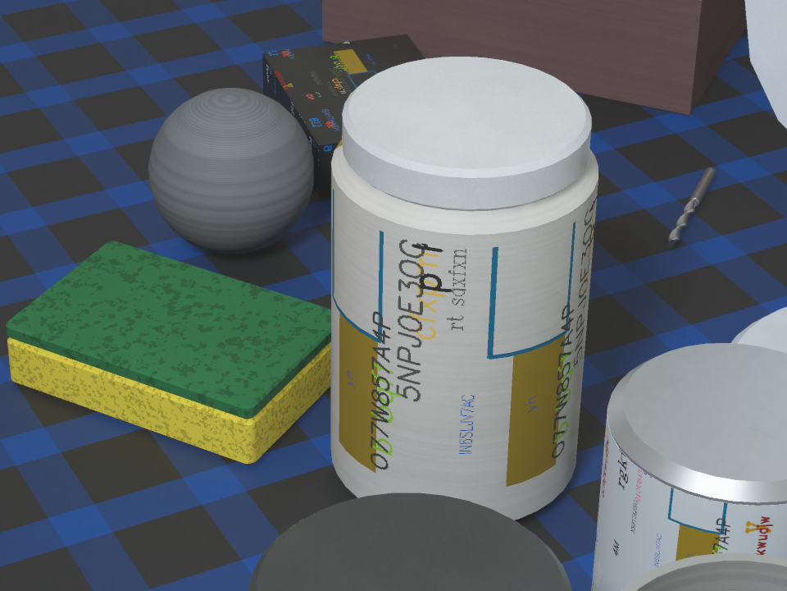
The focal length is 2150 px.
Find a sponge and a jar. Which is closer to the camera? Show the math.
Sponge: at (175, 350), depth: about 77.0 cm
Jar: at (461, 282), depth: about 66.9 cm
Comparison: 66.9 < 77.0
Answer: jar
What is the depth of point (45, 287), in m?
0.853
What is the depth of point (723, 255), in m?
0.882
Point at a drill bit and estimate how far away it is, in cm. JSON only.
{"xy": [692, 205], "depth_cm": 90.8}
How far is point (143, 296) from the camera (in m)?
0.800
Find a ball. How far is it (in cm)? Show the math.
Pixel: (231, 171)
Edges: (231, 88), (231, 254)
Apparent size = 254 - 88 = 166 px
Actual size: about 6.6 cm
Depth = focal length * actual size / apparent size = 2150 * 6.6 / 166 = 85.5 cm
